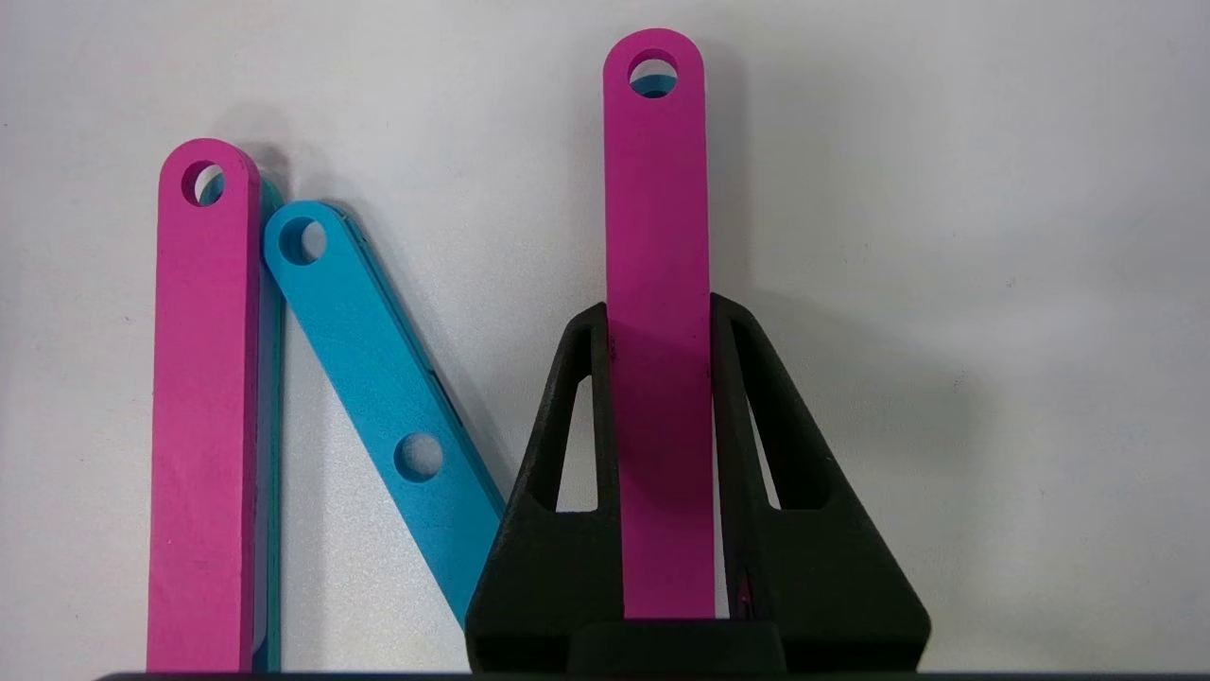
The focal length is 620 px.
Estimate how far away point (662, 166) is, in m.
0.116
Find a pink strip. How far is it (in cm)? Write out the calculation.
Pixel: (657, 220)
Endpoints: (609, 325), (708, 323)
Size in the image = sqrt((708 - 609)**2 + (325 - 323)**2) = 99 px
Actual size ~ 1.9 cm
Distance = focal length * actual size / size in the image = 620 * 1.9 / 99 = 11.9 cm
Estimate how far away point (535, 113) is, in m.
0.133
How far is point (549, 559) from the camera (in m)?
0.077
